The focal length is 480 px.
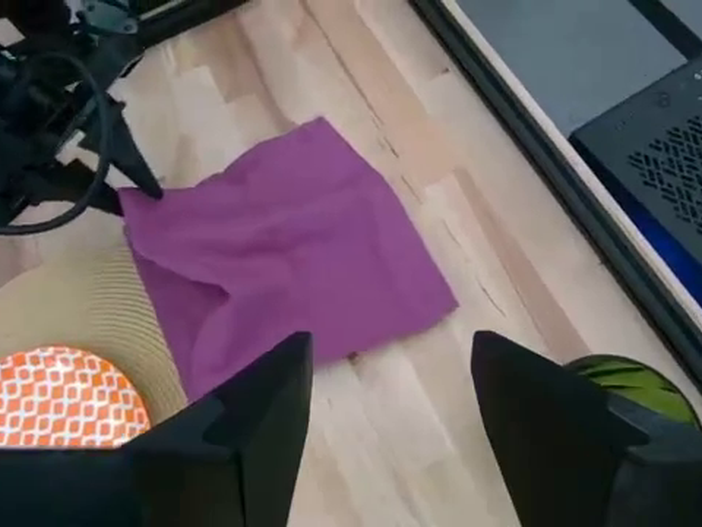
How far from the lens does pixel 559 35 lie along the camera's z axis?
54.97 inches

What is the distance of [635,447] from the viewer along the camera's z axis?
5.8 centimetres

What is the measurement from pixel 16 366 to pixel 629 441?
0.486 metres

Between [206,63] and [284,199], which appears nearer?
[284,199]

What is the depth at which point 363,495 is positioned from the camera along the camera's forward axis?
14.22 inches

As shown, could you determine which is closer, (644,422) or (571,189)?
(644,422)

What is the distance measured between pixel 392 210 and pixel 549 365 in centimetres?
36.0

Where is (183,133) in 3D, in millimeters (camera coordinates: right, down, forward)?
(-177, -137, 497)

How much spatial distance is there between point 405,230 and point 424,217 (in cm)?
2.3

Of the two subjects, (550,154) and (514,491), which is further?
(550,154)

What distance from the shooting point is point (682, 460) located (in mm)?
52

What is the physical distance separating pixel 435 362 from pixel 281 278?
0.498 feet

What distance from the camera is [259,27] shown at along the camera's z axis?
1.765 ft

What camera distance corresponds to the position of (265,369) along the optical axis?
82 millimetres

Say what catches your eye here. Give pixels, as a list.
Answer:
- green cup (629, 388)

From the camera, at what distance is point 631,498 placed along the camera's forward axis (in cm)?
5.6

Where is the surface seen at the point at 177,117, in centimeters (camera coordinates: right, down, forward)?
(-18.6, -15.6, 50.6)

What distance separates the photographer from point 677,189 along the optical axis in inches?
22.63
